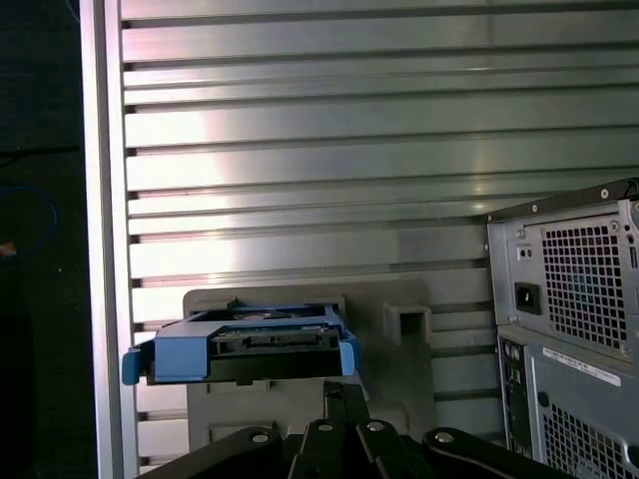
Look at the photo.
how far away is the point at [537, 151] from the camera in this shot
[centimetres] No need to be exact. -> 37 centimetres
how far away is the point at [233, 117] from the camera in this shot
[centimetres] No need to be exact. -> 36 centimetres
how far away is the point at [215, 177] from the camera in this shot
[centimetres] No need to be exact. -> 36 centimetres
